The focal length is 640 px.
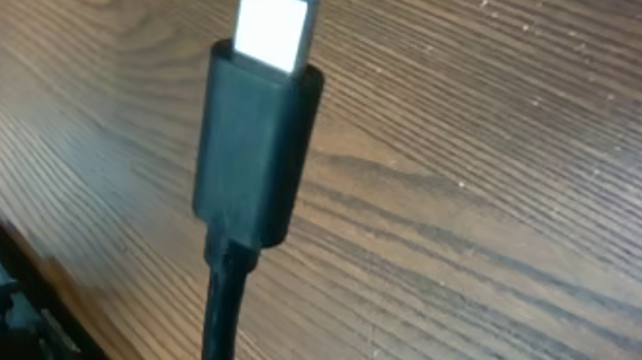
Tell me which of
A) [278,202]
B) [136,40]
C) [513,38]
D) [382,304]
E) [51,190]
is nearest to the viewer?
[278,202]

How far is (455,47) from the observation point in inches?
10.78

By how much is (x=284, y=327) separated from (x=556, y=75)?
0.540ft

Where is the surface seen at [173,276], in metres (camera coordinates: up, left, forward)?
(-0.056, 0.086, 0.360)

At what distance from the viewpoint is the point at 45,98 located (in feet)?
1.474

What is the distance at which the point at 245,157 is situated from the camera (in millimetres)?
84

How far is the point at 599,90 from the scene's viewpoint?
243 mm

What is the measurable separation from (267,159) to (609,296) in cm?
19.1

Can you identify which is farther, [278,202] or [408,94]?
[408,94]

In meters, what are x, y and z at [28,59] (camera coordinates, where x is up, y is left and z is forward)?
(0.094, 0.226, 0.465)

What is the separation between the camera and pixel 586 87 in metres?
0.245

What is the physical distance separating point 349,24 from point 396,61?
32 mm

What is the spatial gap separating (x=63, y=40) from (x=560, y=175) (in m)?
0.347

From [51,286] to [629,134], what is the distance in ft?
1.204

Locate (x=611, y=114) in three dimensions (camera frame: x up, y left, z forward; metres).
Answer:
(0.023, -0.100, 0.240)

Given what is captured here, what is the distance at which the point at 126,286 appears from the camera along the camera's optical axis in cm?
38.4

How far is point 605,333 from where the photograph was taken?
23.6cm

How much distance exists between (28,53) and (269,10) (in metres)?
0.450

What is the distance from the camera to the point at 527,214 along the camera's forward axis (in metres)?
0.253

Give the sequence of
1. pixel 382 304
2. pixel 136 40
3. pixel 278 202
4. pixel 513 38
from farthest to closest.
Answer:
1. pixel 136 40
2. pixel 382 304
3. pixel 513 38
4. pixel 278 202

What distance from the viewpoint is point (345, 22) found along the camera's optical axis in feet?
1.001

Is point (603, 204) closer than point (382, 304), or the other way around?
point (603, 204)

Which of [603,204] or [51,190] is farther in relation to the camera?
[51,190]
